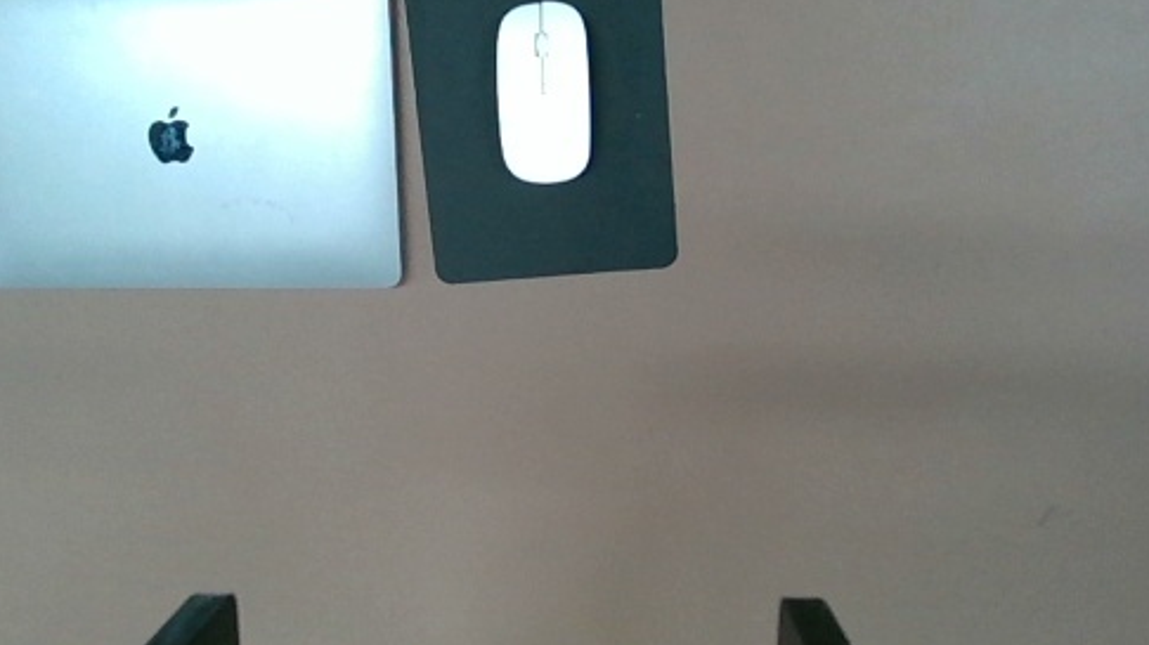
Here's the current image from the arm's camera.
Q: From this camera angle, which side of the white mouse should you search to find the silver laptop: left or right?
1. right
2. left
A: 2
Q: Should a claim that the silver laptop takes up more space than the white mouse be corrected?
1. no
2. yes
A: 1
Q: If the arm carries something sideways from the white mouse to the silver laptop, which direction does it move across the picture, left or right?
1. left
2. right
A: 1
